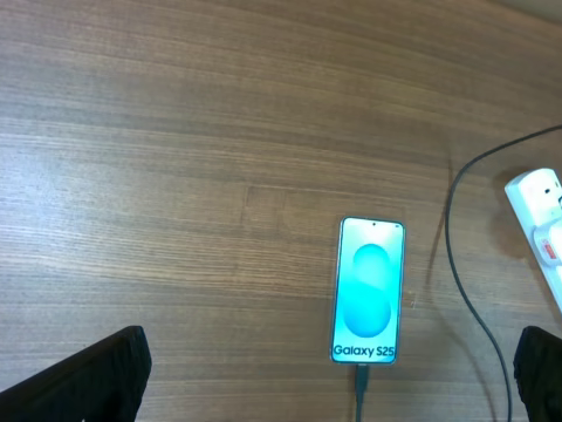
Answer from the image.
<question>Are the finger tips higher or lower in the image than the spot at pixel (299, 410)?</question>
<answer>higher</answer>
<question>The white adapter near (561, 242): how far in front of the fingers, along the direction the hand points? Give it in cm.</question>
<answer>28.2 centimeters</answer>
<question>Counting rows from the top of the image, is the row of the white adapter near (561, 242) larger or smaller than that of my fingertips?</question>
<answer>smaller</answer>
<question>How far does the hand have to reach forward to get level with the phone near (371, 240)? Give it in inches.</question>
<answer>10.8 inches</answer>
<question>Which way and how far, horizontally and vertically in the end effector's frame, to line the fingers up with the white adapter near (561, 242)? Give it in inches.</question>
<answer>right: 9.6 inches, then down: 5.4 inches</answer>
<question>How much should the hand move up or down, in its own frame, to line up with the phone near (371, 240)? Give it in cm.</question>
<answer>down: 13.0 centimeters</answer>
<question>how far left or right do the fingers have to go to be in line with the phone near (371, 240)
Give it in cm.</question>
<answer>right: 3.7 centimeters</answer>
